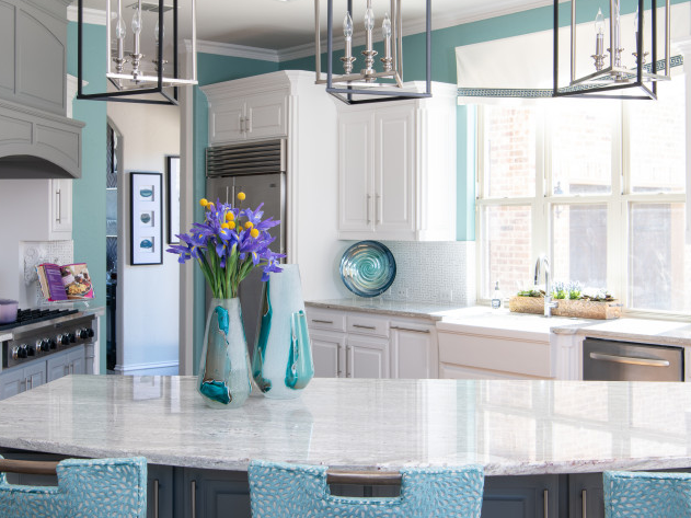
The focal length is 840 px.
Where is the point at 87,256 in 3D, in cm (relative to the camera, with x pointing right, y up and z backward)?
(-174, 2, -576)

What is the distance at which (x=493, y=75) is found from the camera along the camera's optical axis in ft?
17.4

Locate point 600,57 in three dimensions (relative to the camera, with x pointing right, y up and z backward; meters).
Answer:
(0.62, 0.49, -2.02)

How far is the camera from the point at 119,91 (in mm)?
2344

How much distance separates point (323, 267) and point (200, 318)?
4.27 feet

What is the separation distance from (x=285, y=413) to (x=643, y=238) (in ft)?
10.2

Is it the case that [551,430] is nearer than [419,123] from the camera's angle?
Yes

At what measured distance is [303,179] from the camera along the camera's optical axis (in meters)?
5.83

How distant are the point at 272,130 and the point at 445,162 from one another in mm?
1281

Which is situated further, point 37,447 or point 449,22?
point 449,22

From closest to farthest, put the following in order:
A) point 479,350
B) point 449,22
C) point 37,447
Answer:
1. point 37,447
2. point 479,350
3. point 449,22

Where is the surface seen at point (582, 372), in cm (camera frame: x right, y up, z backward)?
(123, -59, -434)

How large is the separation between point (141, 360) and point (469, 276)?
377cm

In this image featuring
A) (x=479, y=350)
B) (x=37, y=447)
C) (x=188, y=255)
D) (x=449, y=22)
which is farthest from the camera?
(x=449, y=22)

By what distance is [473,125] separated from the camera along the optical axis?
5.61 metres

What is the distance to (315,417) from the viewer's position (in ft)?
7.61

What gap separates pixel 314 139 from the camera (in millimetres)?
5867

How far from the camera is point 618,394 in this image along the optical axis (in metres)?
2.61

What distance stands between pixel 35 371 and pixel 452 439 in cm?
315

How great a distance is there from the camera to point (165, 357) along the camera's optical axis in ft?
27.0

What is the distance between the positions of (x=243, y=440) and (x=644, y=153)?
3500mm

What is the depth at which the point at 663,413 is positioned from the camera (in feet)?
7.66
